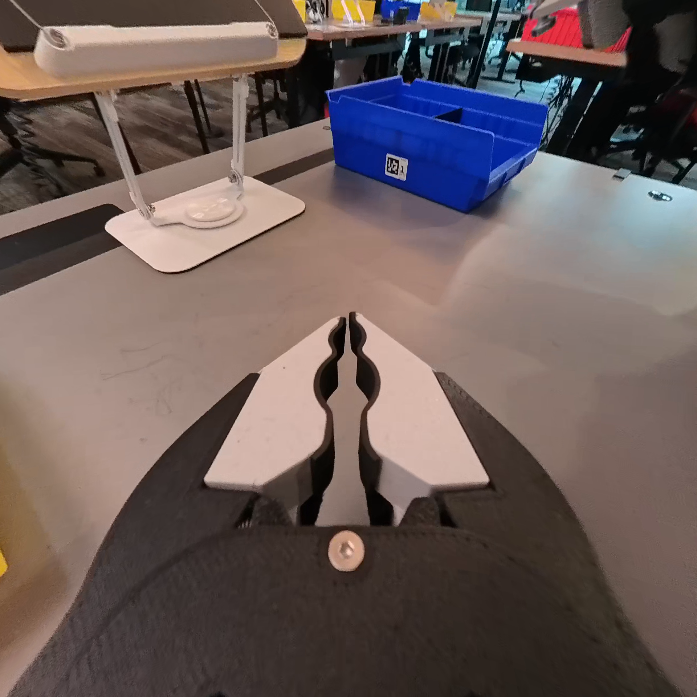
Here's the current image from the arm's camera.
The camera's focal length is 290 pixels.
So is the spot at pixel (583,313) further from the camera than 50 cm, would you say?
Nope
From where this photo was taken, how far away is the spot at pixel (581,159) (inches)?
Around 84.6 in
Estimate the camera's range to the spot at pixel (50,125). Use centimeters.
Around 263.8 cm
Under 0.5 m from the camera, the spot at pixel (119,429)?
Yep
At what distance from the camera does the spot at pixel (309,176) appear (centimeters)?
Around 50.4 cm
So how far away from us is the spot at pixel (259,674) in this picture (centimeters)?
Around 3.8 cm
